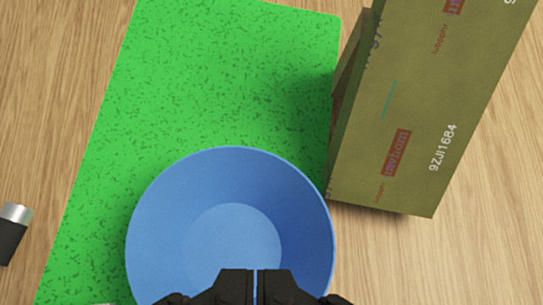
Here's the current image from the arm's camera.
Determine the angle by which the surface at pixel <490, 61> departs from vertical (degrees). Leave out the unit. 39
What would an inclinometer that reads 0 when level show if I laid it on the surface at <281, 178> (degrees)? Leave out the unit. 56
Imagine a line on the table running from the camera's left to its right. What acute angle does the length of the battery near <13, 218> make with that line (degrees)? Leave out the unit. 74
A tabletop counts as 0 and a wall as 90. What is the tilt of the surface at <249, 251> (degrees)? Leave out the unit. 0
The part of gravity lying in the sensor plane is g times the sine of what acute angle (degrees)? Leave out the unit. 21
